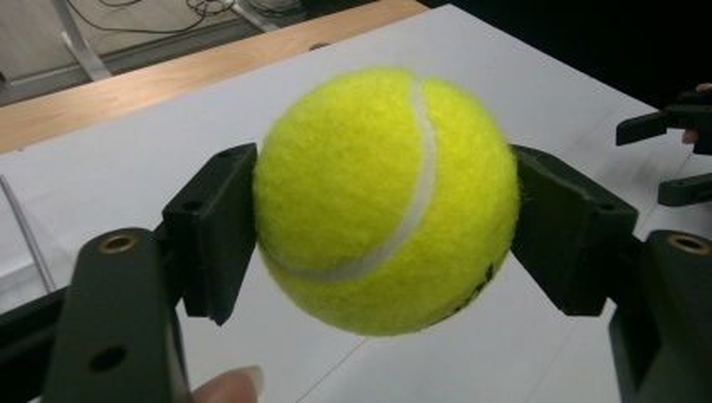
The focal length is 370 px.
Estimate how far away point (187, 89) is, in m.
0.41
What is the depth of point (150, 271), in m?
0.07
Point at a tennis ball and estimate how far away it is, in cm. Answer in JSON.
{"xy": [387, 188], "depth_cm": 7.7}
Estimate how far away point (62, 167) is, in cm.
29.4
